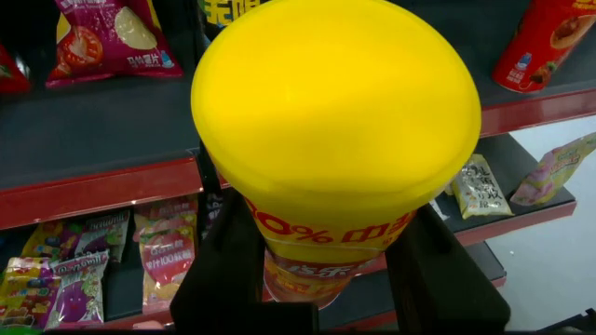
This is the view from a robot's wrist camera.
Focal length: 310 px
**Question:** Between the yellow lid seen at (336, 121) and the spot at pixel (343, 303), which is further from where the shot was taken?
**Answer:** The spot at pixel (343, 303)

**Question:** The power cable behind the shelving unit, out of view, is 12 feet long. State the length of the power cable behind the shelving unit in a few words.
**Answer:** 12 feet

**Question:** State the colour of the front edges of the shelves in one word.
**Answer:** Red

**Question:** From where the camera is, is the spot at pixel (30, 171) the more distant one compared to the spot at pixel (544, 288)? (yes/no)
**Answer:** No

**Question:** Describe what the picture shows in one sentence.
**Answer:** A dark gripper holds a container with a smooth yellow top in front of shelves stocked with packaged snacks and a can.

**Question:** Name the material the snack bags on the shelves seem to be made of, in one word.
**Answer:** Plastic

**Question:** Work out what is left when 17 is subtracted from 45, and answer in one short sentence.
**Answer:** Subtracting 17 from 45 leaves 28.

